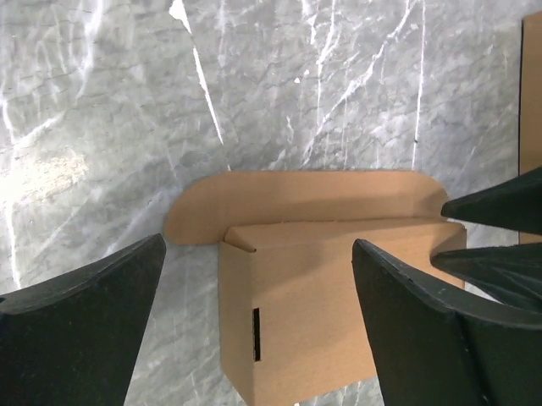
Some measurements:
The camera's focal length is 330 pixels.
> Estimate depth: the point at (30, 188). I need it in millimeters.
~178mm
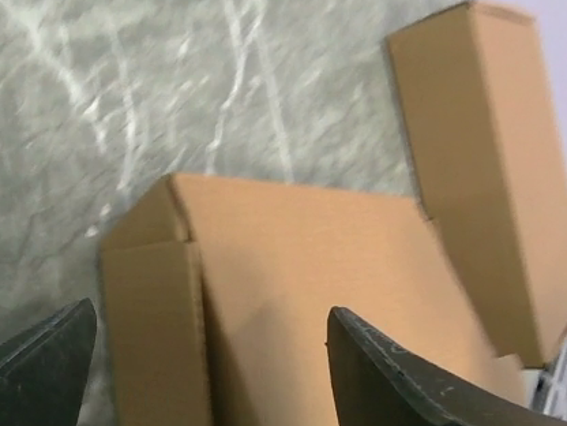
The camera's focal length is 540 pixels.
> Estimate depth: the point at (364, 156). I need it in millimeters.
~362mm
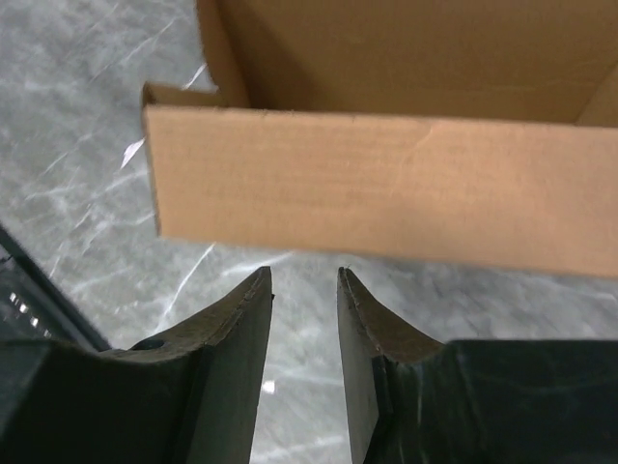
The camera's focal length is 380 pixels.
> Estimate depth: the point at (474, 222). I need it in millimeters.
~113mm
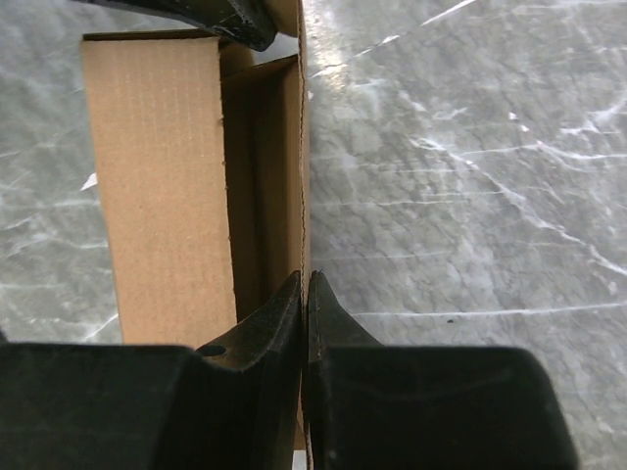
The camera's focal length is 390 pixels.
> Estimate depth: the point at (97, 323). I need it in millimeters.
~259mm
